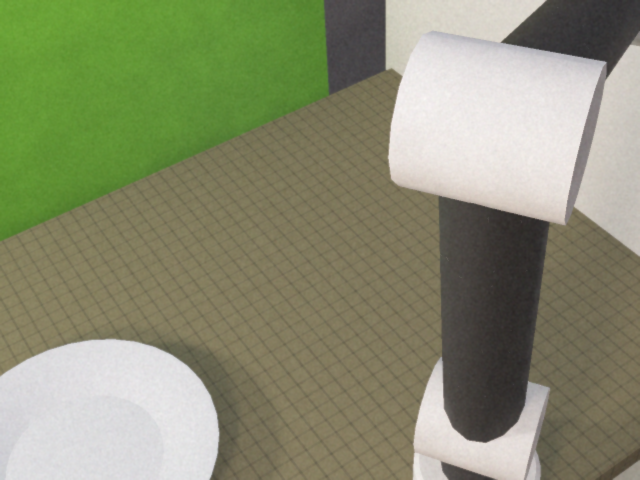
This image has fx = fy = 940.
Let me check the distance from the surface at (451,361) to the surface at (52,295). Give it in meters. Just the number. Answer: 0.505
At what distance from the camera does the surface at (87,137) appear (meters)? Just the number. Answer: 1.238
Does the gap between the lens and the surface at (171,473) exceed 1.3 m? (Y/N) Answer: N
Range to the surface at (52,295) (meters)? Just the number. Answer: 0.960
How far into the scene is the surface at (5,437), counting from the camera (meters)? Just the number. Answer: 0.831
What's the distance from my viewpoint to the surface at (451,361) (meters)? Just the number. Answer: 0.606
Give me the depth of the surface at (169,426). Give it in meters. Just the number. Answer: 0.831
